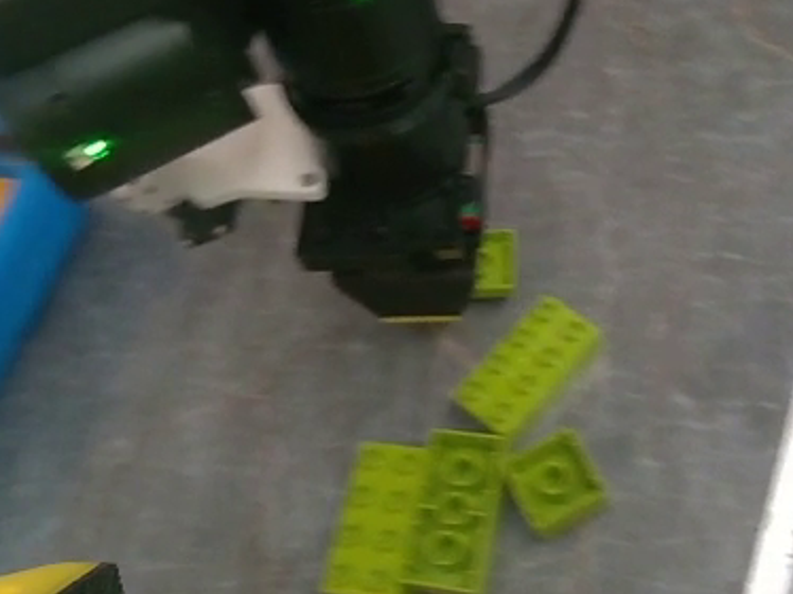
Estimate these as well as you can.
Say someone nudges the small green square brick at (x=556, y=482) straight toward the middle of the picture. Would it slide right or left?
A) right
B) left
Answer: B
Would it be wrong to say the small green square brick at (x=556, y=482) is in the left half of the picture?
A) no
B) yes
Answer: B
